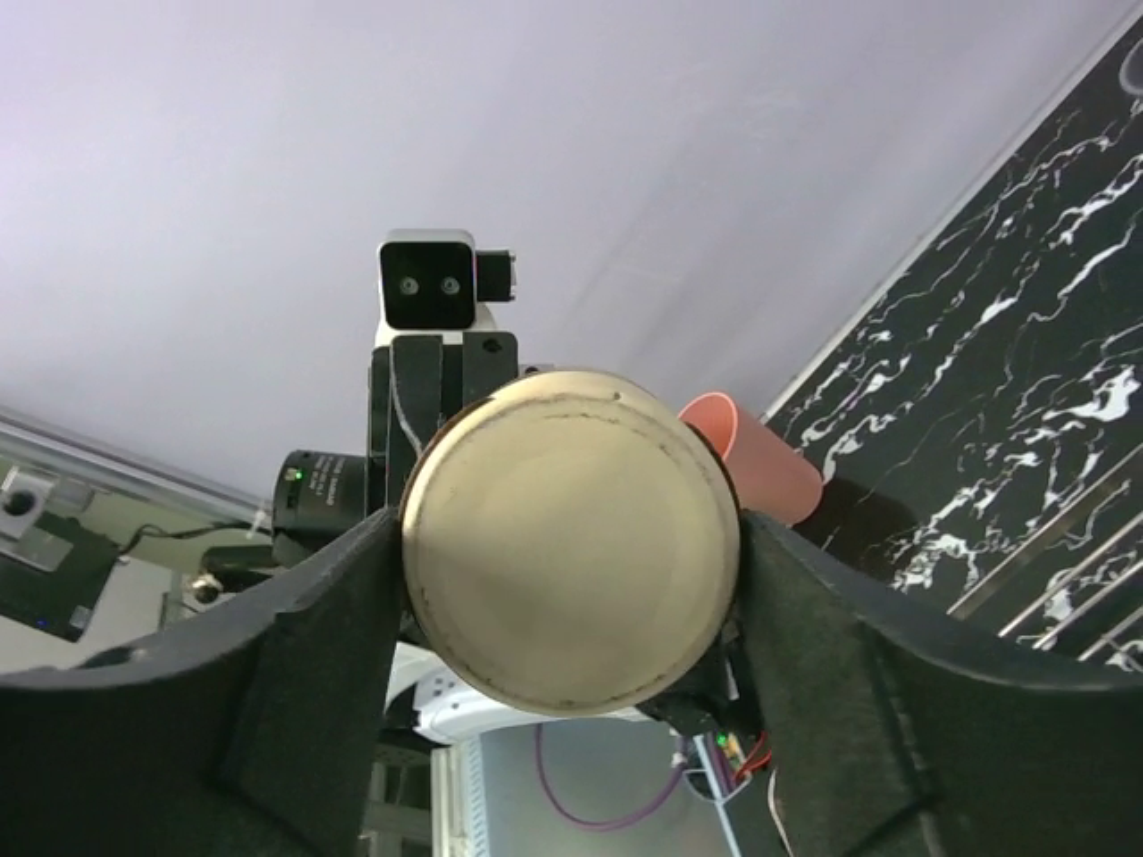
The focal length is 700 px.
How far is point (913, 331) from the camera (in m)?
0.611
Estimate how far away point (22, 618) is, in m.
0.550
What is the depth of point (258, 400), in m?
0.684
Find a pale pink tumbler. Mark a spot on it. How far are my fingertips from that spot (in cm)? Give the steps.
Where the fingertips would meet: at (570, 527), depth ≈ 14.9 cm
Pale pink tumbler: at (775, 481), depth ≈ 58.4 cm
Ahead = object depth - fingertip depth = 58.4 - 14.9 = 43.5 cm
Right of the fingertips ≈ 16.6 cm
Down from the fingertips ≈ 1.8 cm
Distance = sqrt(ahead^2 + right^2 + down^2) = sqrt(43.5^2 + 16.6^2 + 1.8^2) = 46.6 cm
